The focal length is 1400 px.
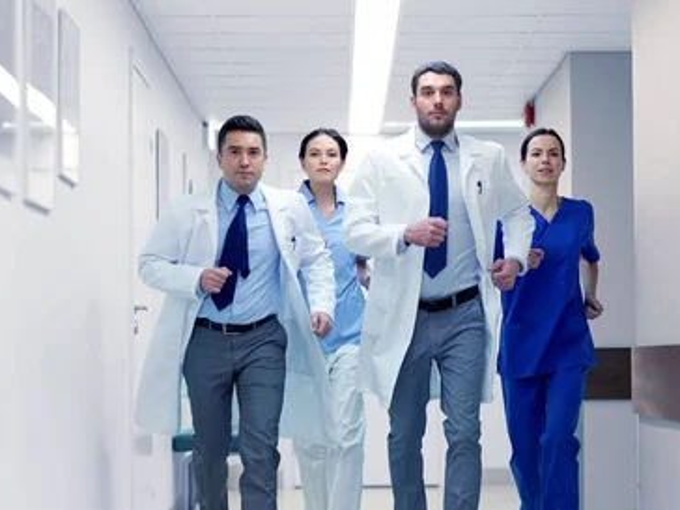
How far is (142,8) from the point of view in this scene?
727 cm

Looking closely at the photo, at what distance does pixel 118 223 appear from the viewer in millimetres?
6551

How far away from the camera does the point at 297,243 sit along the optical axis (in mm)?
5233

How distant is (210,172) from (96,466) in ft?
19.7

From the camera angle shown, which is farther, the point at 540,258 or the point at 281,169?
the point at 281,169

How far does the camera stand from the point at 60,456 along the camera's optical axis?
496 centimetres

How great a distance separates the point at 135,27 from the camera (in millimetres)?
7261

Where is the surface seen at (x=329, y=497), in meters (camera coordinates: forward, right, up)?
(6.12, -0.04, -1.06)

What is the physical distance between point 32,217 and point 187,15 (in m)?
3.02

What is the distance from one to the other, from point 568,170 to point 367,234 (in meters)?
3.84

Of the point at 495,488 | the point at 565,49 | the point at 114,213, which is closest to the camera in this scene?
the point at 114,213

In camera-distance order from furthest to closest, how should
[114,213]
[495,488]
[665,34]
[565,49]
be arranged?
[495,488] → [565,49] → [114,213] → [665,34]

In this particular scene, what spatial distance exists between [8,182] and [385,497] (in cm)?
624

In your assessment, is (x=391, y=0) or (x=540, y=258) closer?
(x=540, y=258)

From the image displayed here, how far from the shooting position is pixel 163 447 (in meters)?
7.96

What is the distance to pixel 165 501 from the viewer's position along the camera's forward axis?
8.06 meters

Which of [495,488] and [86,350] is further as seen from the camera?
[495,488]

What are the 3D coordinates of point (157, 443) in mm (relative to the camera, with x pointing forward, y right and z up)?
(7696, -988, -1025)

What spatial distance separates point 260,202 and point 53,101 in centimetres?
82

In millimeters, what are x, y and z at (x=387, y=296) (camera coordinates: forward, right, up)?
(4503, 153, -132)

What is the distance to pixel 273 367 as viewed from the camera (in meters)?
4.96

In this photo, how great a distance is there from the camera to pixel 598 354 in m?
7.92

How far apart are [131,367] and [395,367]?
8.85 ft
